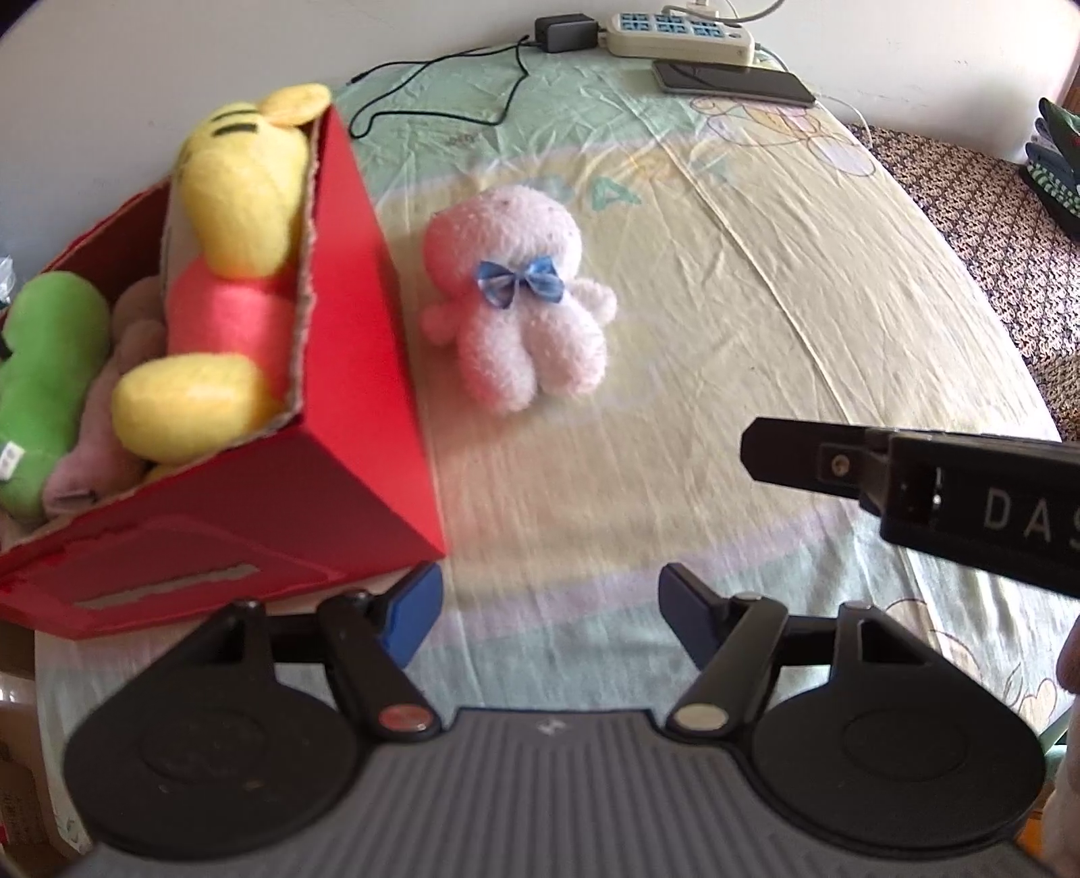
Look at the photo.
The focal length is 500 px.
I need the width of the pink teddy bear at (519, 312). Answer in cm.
approx. 8.4 cm
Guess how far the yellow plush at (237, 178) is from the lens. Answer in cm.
approx. 11.2 cm
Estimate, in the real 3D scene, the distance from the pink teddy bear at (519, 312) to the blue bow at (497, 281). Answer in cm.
approx. 1.8 cm
